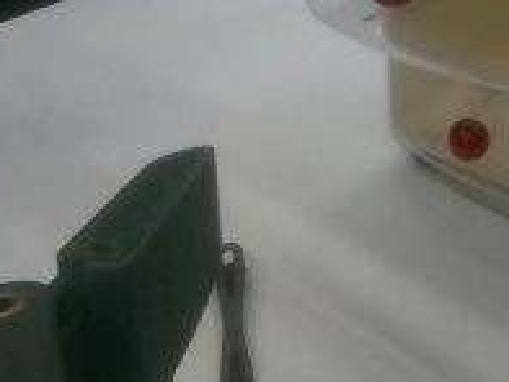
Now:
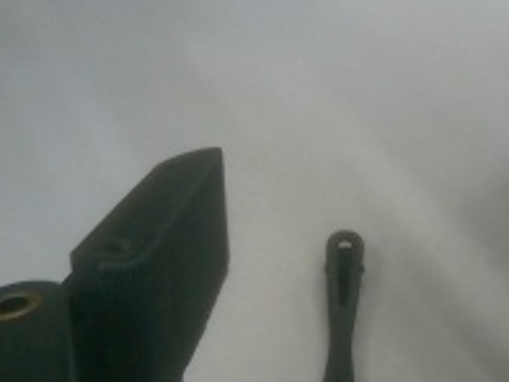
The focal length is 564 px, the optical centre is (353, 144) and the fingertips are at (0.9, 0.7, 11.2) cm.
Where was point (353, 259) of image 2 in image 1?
[236, 263]
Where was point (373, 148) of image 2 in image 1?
[247, 190]
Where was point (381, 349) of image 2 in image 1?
[268, 324]
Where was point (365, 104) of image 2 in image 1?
[237, 163]
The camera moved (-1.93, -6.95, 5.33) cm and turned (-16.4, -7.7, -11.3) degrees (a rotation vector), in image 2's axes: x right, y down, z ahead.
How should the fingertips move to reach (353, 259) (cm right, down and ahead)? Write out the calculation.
Match in image 1: (236, 263)
Lens distortion: small
Without the rotation = (236, 263) rotated by (16.4, 7.7, 11.3) degrees = (310, 83)
Shift in y = 83 - 259 = -176 px
Pixels from centre = 83 - 144 = -61 px
Depth = (focal length · move down - pixels from centre · move ahead) / shift = (564 · (-6.95) - (-61) · 5.33) / (-176) = (-3919.8 - (-325.13)) / (-176) = -3594.67 / (-176) = 20.4 cm
Right of the camera = (x - centre x) · depth / focal length = (353 - 353) · 20.4 / 564 = 0.0 cm
Down from the camera = (y - centre y) · depth / focal length = (259 - 144) · 20.4 / 564 = 4.2 cm
Offset = (right, down, depth) - fingertips = (0.0, 4.2, 20.4) - (0.9, 0.7, 11.2) = (-0.9, 3.5, 9.2) cm
Would closing now pinch that exact spot? no
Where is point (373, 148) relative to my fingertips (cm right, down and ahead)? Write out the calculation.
Match in image 1: (247, 190)
Lens distortion: small
Without the rotation = (247, 190) rotated by (16.4, 7.7, 11.3) degrees = (332, 14)
Shift in y = 14 - 148 = -134 px
Pixels from centre = 14 - 144 = -130 px
Depth = (focal length · move down - pixels from centre · move ahead) / shift = (564 · (-6.95) - (-130) · 5.33) / (-134) = (-3919.8 - (-692.9)) / (-134) = -3226.9 / (-134) = 24.1 cm
Right of the camera = (x - centre x) · depth / focal length = (373 - 353) · 24.1 / 564 = 0.9 cm
Down from the camera = (y - centre y) · depth / focal length = (148 - 144) · 24.1 / 564 = 0.2 cm
Offset = (right, down, depth) - fingertips = (0.9, 0.2, 24.1) - (0.9, 0.7, 11.2) = (0.0, -0.5, 12.9) cm
Would closing now pinch that exact spot? no
